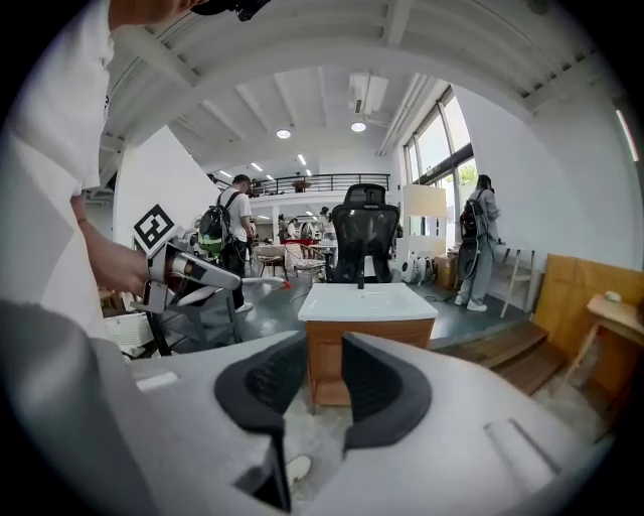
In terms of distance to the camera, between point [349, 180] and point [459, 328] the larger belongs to point [349, 180].
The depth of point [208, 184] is 3520 millimeters.
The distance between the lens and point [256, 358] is 66 millimeters.
